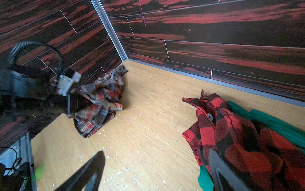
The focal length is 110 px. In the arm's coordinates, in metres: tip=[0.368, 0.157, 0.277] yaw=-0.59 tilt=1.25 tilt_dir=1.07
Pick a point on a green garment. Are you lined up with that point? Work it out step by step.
Green garment: pixel (272, 122)
Going straight down, the gripper lands at: (178, 187)
Offset right in the image ≈ 0.285 m
Offset up in the image ≈ 0.124 m
Image right, in the arm's axes = (cos(yaw), sin(yaw)) = (cos(-0.59), sin(-0.59)) = (0.831, -0.556)
Image up, in the arm's axes = (-sin(yaw), cos(yaw)) = (0.556, 0.831)
Move = offset right × image right + offset up × image up = 0.285 × (0.831, -0.556) + 0.124 × (0.556, 0.831) = (0.306, -0.055) m
Goal = tip + move = (0.368, 0.157) + (0.306, -0.055) = (0.674, 0.102) m
Length of the move = √(0.306² + (-0.055)²) = 0.311 m
Lined up (within 0.02 m)? 0.311 ≥ 0.02, so no
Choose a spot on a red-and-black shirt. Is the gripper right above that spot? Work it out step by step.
Red-and-black shirt: pixel (231, 132)
Going straight down, the gripper lands at: (178, 187)
Offset right in the image ≈ 0.120 m
Offset up in the image ≈ 0.058 m
Image right, in the arm's axes = (cos(yaw), sin(yaw)) = (cos(-0.59), sin(-0.59)) = (0.831, -0.556)
Image up, in the arm's axes = (-sin(yaw), cos(yaw)) = (0.556, 0.831)
Move = offset right × image right + offset up × image up = 0.120 × (0.831, -0.556) + 0.058 × (0.556, 0.831) = (0.132, -0.019) m
Goal = tip + move = (0.368, 0.157) + (0.132, -0.019) = (0.500, 0.138) m
Length of the move = √(0.132² + (-0.019)²) = 0.133 m
Lined up (within 0.02 m)? 0.133 ≥ 0.02, so no
